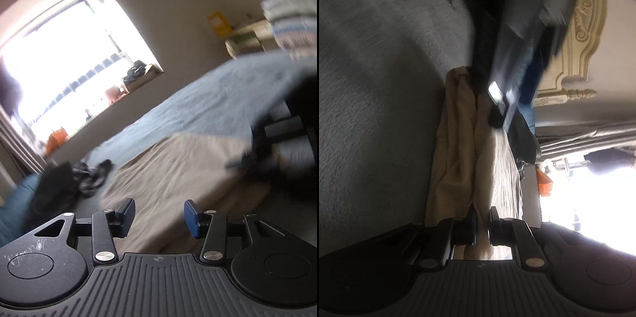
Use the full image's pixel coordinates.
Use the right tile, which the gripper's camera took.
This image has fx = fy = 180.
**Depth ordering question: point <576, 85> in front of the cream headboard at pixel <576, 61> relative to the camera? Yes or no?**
no

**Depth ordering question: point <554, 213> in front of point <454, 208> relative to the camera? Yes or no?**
no

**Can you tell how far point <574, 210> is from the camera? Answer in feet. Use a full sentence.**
Point <574, 210> lies at roughly 6.7 ft from the camera.

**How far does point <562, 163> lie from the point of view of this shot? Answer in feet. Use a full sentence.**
Point <562, 163> sits 7.4 ft from the camera.

